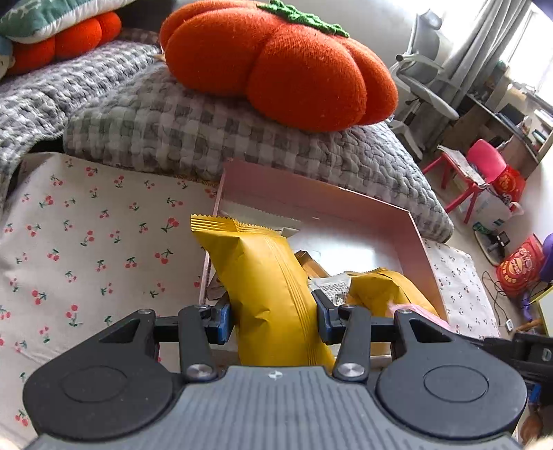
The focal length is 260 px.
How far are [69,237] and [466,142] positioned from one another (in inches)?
93.19

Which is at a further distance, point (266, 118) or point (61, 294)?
point (266, 118)

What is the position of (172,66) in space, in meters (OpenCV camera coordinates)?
(-0.113, -0.188, 0.224)

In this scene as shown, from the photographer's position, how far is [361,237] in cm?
30.3

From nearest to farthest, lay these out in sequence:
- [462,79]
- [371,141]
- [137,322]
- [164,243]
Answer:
[137,322] < [164,243] < [371,141] < [462,79]

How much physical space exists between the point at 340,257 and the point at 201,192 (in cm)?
16.3

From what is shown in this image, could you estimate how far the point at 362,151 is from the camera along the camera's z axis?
1.040ft

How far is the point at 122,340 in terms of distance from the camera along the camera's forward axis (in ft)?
0.247

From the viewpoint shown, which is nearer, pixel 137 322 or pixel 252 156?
pixel 137 322

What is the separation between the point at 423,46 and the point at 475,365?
190.9cm

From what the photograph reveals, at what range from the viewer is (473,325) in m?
0.286

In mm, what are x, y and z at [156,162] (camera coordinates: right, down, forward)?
(-127, -79, 250)

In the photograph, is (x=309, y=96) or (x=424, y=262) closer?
(x=309, y=96)

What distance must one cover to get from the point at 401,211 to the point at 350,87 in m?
0.167

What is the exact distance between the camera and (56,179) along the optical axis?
7.74 inches

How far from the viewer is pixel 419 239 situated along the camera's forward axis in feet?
0.911

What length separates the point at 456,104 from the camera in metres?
1.402

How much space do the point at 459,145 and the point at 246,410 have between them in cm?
231.4

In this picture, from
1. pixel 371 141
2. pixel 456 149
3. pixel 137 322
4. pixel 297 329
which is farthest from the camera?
pixel 456 149

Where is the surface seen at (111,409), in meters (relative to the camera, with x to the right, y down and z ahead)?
(-0.036, 0.039, 0.039)

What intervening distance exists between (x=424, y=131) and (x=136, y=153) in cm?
198.0

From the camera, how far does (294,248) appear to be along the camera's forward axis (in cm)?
25.6

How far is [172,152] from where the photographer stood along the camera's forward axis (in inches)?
9.75
